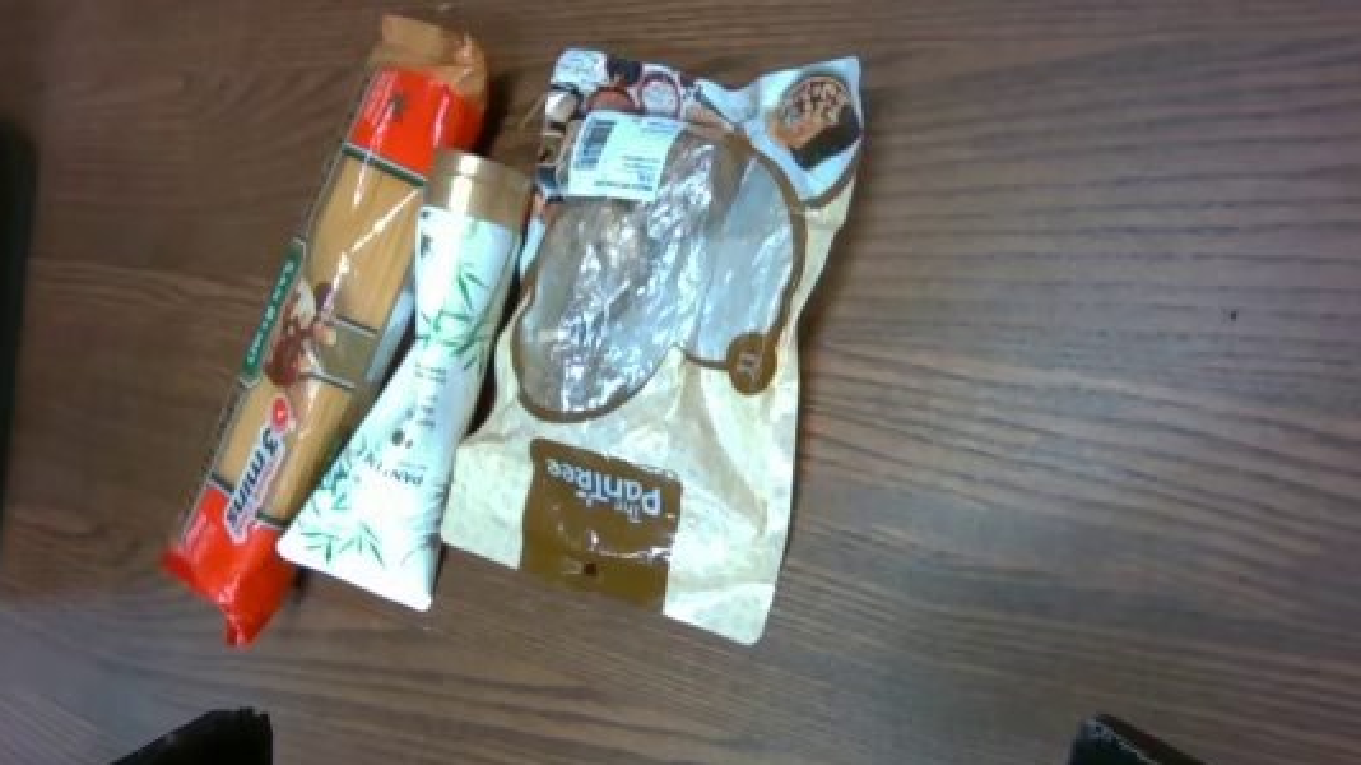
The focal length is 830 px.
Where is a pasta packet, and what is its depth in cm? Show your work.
Location: (620, 495)
Edge pixels: (603, 592), (701, 81)
Size in pixels = √((701 − 603)² + (592 − 81)²) = 520 px
Real size ≈ 21.8 cm
Distance from the camera = focal length × real size ÷ size in pixels = 830 × 21.8 ÷ 520 = 34.8 cm
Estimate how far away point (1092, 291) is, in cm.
29.6
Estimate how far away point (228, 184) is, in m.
0.488
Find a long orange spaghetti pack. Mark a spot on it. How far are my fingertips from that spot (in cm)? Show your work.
Where the fingertips would meet: pixel (658, 759), depth ≈ 9.5 cm
Long orange spaghetti pack: pixel (337, 317), depth ≈ 35.9 cm
Forward = object depth − fingertip depth = 35.9 − 9.5 = 26.4 cm
Right of the fingertips ≈ -14.0 cm
Down from the fingertips ≈ -9.5 cm
Total distance = √(forward² + right² + down²) = √(26.4² + (-14.0)² + (-9.5)²) = 31.4 cm
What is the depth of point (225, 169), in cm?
48.9
